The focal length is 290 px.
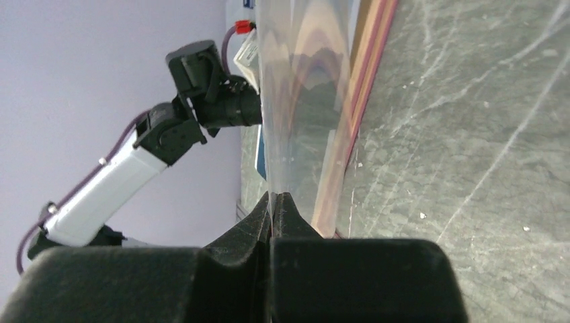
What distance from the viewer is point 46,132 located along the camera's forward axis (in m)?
0.661

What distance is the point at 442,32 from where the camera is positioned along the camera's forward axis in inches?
11.27

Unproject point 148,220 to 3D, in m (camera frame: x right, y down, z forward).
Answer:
(-0.394, 0.168, 0.809)

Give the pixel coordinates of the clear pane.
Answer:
(302, 101)

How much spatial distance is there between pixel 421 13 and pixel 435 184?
181mm

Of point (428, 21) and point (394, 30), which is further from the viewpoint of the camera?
point (394, 30)

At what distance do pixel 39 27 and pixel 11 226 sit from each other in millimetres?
455

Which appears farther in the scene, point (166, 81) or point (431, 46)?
point (166, 81)

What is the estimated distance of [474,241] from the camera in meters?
0.272

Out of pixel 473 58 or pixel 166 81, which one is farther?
pixel 166 81

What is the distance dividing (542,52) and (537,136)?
2.48 inches

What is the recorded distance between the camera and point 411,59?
0.320m

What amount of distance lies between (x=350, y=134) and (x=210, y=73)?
21.0cm

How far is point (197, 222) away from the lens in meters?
0.882

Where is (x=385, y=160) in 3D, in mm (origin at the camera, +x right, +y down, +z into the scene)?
(119, 0, 365)

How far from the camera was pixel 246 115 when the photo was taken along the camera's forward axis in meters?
0.403

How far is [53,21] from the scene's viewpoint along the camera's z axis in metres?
0.623

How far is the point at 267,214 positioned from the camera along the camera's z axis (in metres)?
0.106
